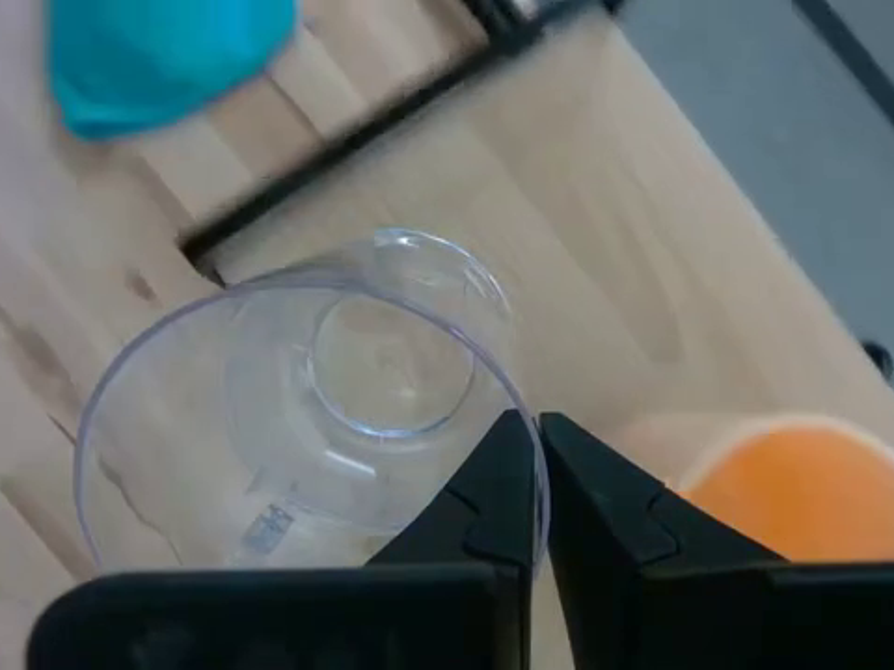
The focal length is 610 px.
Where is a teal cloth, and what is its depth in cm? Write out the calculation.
Location: (148, 56)
Edges: (49, 69), (259, 69)
Apparent size = 259 - 49 = 210 px
Physical size: about 11.9 cm
Distance from the camera = focal length * physical size / apparent size = 610 * 11.9 / 210 = 34.6 cm
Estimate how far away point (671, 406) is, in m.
0.250
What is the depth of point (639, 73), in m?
0.264
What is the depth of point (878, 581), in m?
0.036
